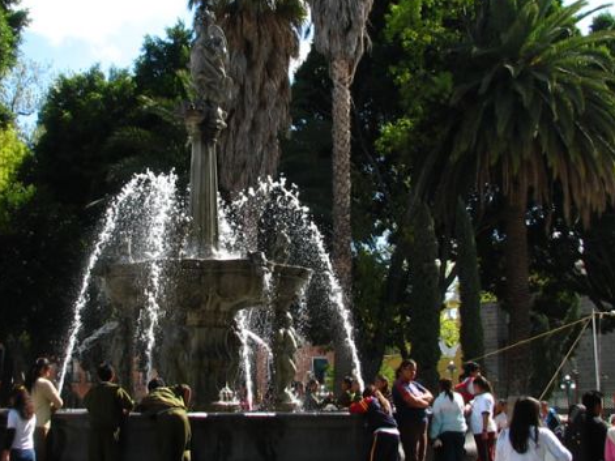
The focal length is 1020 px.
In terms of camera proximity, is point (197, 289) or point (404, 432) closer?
point (404, 432)

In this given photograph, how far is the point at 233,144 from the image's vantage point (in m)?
28.3

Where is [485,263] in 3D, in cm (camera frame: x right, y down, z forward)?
(671, 124, 3948)

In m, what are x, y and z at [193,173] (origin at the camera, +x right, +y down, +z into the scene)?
(-1.56, -0.79, 13.94)

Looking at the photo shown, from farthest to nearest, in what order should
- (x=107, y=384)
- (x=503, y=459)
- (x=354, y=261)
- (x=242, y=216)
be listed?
(x=354, y=261) > (x=242, y=216) > (x=107, y=384) > (x=503, y=459)

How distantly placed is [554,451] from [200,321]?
22.8 ft

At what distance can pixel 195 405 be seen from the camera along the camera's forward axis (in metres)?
13.1

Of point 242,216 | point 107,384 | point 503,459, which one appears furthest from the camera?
point 242,216

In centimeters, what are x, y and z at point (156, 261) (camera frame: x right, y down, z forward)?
(-190, 39, 1271)

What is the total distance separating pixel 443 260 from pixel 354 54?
392 inches

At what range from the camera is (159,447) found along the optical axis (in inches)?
378

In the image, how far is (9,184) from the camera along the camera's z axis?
34.8 metres

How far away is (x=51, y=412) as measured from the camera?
10148 mm

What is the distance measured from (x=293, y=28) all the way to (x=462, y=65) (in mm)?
5495

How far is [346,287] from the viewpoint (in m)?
26.8

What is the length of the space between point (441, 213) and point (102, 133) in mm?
12081

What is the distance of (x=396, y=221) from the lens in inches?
1370

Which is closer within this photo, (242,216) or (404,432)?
(404,432)

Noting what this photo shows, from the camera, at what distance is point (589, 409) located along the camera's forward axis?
8972mm

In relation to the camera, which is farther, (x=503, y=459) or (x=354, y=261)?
(x=354, y=261)

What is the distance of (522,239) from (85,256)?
1374cm

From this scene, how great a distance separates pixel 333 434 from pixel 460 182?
73.1ft

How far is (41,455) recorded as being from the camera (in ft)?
32.8
